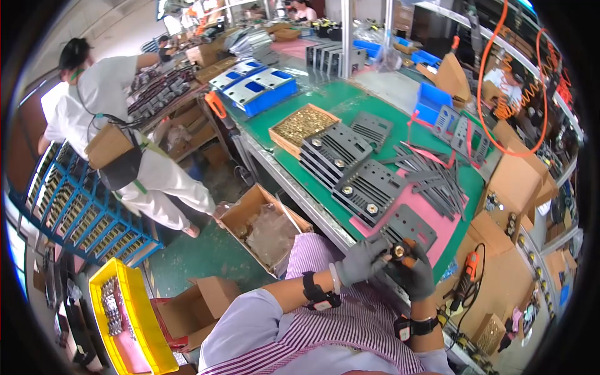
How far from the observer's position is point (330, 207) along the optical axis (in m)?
0.542

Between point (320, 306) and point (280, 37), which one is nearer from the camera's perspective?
point (320, 306)

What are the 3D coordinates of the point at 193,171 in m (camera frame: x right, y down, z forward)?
(-0.938, -0.122, 1.533)

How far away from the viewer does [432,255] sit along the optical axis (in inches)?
16.43

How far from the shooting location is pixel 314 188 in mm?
575

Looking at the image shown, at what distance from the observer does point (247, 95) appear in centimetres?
76.2

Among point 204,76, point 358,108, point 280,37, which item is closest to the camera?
point 358,108

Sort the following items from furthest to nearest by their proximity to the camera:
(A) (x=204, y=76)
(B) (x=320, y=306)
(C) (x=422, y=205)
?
(A) (x=204, y=76), (C) (x=422, y=205), (B) (x=320, y=306)

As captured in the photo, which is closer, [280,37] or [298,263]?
[298,263]

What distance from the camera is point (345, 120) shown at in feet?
2.360

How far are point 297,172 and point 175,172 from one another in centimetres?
79.5

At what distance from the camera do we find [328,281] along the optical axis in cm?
33.2

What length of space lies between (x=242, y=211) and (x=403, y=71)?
1.373 m

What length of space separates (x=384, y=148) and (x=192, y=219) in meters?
1.365

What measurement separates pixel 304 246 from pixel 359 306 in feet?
0.873

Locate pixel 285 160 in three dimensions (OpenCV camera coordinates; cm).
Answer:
(-4.3, -8.2, 65.1)

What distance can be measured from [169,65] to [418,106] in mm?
3189

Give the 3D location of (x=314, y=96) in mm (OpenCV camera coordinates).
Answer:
(93, -496, 1000)

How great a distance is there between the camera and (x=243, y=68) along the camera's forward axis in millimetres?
952

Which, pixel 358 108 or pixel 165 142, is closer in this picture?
pixel 358 108

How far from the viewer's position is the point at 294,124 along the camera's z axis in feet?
2.258

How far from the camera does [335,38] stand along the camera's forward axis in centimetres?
141.2

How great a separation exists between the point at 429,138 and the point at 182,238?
173.4 cm
